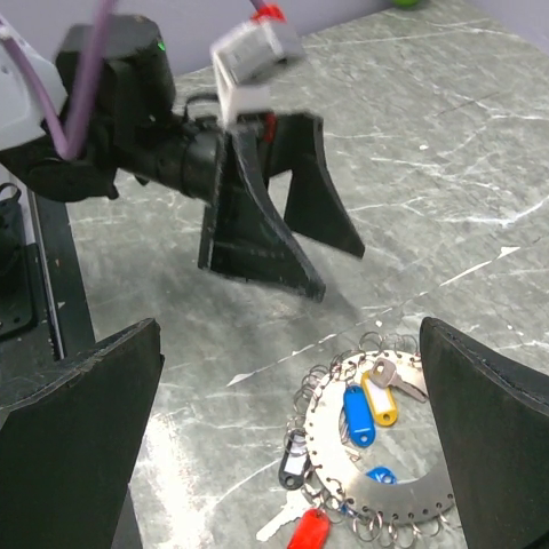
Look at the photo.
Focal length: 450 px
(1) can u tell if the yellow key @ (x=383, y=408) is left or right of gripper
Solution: Right
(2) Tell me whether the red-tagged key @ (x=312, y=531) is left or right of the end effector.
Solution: Right
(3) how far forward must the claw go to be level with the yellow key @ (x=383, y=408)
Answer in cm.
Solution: 7.3 centimetres
